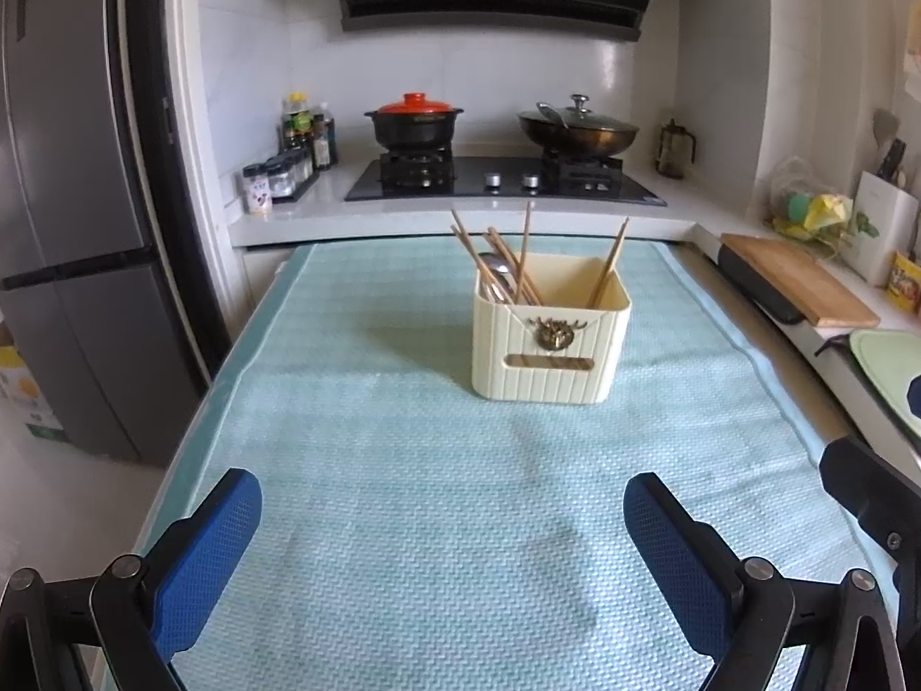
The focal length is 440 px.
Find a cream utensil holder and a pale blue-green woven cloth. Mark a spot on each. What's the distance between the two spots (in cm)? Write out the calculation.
Cream utensil holder: at (558, 350), depth: about 43.0 cm
Pale blue-green woven cloth: at (441, 553), depth: about 33.6 cm
Difference in the image plane: about 20.7 cm
Depth difference = 43.0 - 33.6 = 9.4 cm
Straight-line distance = sqrt(difference in the image plane^2 + depth difference^2) = sqrt(20.7^2 + 9.4^2) = 22.7 cm
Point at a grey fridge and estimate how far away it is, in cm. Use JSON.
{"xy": [121, 223], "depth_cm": 75.4}
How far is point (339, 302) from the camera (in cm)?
66.7
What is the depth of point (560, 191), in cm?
94.5
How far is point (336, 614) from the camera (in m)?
0.290
